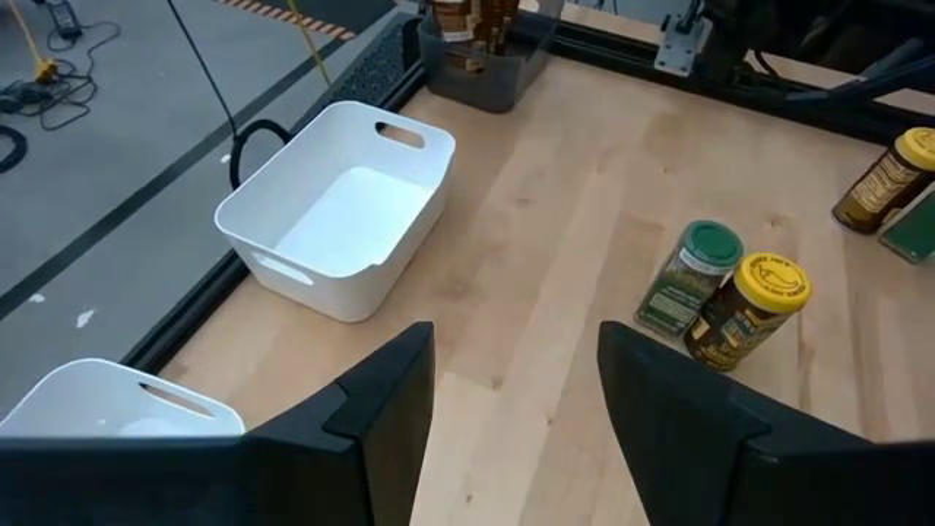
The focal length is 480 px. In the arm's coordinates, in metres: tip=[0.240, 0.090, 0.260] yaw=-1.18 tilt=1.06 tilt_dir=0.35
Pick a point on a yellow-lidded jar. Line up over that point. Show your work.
Yellow-lidded jar: at (750, 306)
Spot straight below the gripper: below the picture
Error right in the picture ≈ 0.203 m
Error up in the picture ≈ 0.144 m
Picture right, in the arm's axes = (cos(yaw), sin(yaw)) = (cos(-1.18), sin(-1.18)) = (0.381, -0.925)
Picture up, in the arm's axes = (-sin(yaw), cos(yaw)) = (0.925, 0.381)
Move = error right · picture right + error up · picture up = 0.203 · (0.381, -0.925) + 0.144 · (0.925, 0.381) = (0.211, -0.133) m
Goal = tip + move = (0.240, 0.090) + (0.211, -0.133) = (0.451, -0.043) m
Length of the move = √(0.211² + (-0.133)²) = 0.249 m
Already lined up (within 0.02 m)? 0.249 ≥ 0.02, so no
